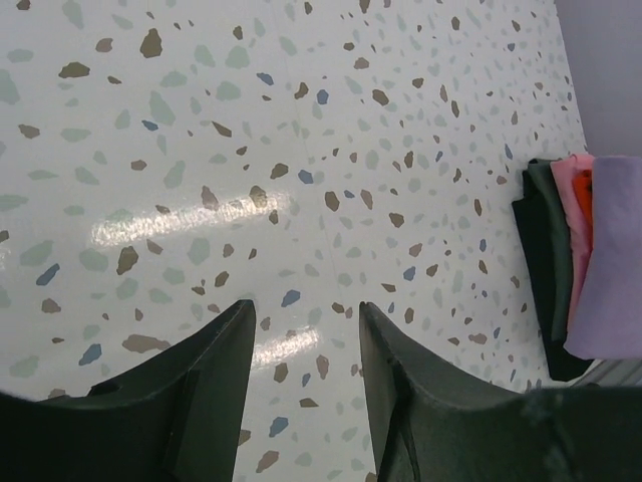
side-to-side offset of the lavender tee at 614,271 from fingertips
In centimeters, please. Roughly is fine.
32 centimeters to the right

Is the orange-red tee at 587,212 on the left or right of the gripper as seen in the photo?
right

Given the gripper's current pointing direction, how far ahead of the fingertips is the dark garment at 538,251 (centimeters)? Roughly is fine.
23 centimeters

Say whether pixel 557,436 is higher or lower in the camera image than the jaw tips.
lower

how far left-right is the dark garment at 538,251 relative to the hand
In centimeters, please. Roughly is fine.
27 centimeters to the right

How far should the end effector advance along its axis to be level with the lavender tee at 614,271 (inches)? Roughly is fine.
7 inches

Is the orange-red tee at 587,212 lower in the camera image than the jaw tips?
no

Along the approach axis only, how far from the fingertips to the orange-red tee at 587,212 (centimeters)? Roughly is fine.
24 centimeters

